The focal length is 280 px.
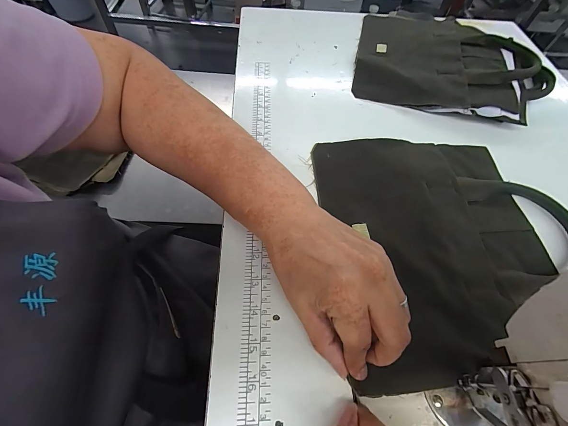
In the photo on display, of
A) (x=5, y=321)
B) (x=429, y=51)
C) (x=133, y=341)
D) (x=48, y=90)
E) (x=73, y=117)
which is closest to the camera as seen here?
(x=5, y=321)

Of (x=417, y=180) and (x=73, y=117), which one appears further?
(x=417, y=180)

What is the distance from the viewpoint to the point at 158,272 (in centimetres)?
39.5

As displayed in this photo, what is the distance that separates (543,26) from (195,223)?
278.6 centimetres

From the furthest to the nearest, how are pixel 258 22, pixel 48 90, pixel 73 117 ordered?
pixel 258 22, pixel 73 117, pixel 48 90

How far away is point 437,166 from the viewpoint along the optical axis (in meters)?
0.32

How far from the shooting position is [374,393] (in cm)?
21.1

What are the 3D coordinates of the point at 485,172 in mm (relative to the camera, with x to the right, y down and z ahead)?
(239, -48, 323)

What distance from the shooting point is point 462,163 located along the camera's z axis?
1.067 feet

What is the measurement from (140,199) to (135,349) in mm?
364

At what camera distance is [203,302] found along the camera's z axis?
40.9 cm

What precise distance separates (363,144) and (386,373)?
0.23 meters

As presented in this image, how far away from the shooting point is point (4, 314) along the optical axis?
0.16 m

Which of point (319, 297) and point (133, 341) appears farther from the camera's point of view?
point (133, 341)

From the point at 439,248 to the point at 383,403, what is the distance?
14.5 centimetres

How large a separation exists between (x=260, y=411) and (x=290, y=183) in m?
0.17

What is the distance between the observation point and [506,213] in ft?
0.97

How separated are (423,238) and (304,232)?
0.474ft

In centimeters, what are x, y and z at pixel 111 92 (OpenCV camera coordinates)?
(-14.7, -10.3, 23.5)

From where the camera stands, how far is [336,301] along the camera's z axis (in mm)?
170

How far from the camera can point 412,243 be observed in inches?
10.77

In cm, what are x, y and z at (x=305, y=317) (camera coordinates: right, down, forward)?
(1.6, 7.7, 20.8)

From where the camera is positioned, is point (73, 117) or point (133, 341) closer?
point (73, 117)
